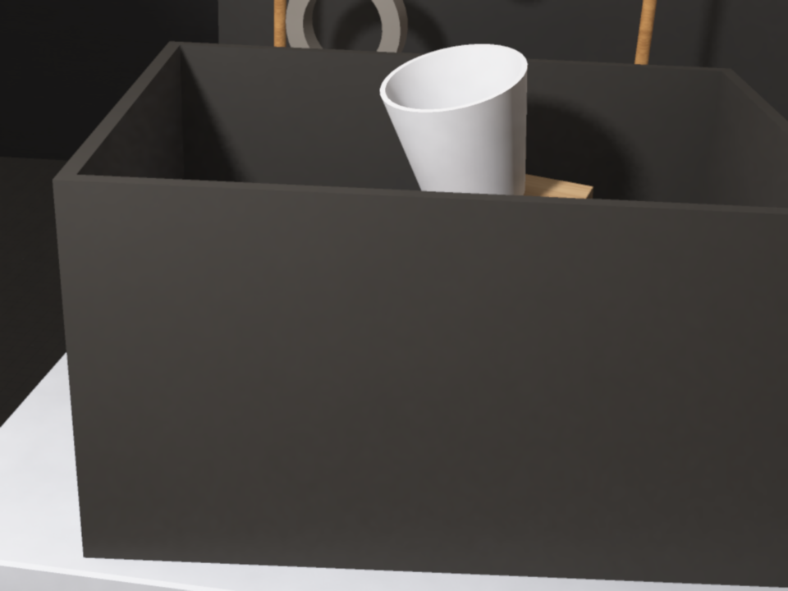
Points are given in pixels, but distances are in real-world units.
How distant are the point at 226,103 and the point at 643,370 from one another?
38.8 centimetres

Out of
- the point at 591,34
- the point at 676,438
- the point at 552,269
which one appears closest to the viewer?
the point at 552,269

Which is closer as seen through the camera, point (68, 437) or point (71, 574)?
point (71, 574)

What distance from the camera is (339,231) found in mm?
554

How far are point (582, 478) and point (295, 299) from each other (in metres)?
0.182

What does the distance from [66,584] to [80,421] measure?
0.098 metres

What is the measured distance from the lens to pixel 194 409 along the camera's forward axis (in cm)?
59.6

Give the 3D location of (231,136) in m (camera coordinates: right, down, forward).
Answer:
(-0.118, -0.115, 0.836)

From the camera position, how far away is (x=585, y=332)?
576 mm

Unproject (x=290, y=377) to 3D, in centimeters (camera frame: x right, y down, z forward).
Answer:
(-5.3, 4.2, 58.7)

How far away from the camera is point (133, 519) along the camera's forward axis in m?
0.625

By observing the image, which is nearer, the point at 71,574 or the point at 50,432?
the point at 71,574

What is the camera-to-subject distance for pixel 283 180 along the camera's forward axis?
2.789 feet

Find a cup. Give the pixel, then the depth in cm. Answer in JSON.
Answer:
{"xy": [467, 132], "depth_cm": 66.5}

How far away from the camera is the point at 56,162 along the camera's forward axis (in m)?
4.108

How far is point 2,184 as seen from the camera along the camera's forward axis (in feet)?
12.714

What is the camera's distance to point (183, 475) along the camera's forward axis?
613 mm

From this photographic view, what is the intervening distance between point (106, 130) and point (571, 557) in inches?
13.54
